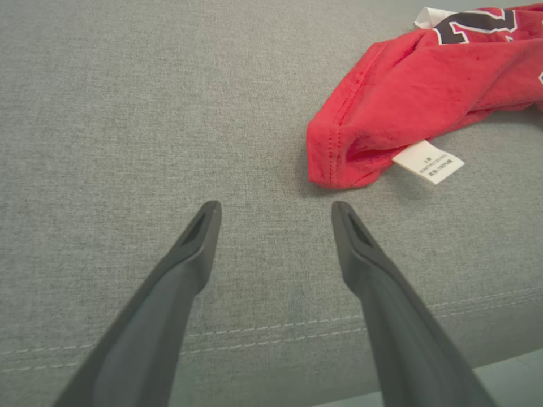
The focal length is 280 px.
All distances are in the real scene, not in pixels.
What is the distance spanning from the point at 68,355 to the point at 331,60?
268mm

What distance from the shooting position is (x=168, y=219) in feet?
0.46

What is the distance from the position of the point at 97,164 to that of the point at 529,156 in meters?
0.33

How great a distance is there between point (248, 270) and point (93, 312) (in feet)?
0.23

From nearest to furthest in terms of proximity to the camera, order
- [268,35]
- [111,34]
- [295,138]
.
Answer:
[295,138] < [111,34] < [268,35]

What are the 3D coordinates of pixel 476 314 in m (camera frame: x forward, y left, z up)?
(0.162, -0.121, -0.065)

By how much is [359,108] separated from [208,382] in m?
0.16

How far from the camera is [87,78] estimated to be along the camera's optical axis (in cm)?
17.2

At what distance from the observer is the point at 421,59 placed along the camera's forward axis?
0.20 metres

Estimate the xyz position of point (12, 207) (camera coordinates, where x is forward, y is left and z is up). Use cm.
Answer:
(12.6, 12.4, -0.2)

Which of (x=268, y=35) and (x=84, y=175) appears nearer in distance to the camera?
(x=84, y=175)

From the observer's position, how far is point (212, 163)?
0.16 m

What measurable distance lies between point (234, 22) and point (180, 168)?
0.17 metres

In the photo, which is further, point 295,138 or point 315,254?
point 295,138

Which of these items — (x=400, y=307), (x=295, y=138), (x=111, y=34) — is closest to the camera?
(x=400, y=307)

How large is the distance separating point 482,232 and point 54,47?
32.3cm

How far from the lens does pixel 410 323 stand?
0.06 m

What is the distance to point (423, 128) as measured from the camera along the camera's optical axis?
0.17 meters

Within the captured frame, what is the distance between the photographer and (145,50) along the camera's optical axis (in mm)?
198

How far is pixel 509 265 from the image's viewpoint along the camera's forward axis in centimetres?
18.2

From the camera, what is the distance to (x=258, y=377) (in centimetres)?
12.6

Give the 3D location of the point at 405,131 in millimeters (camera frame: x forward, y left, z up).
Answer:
(163, -81, 43)
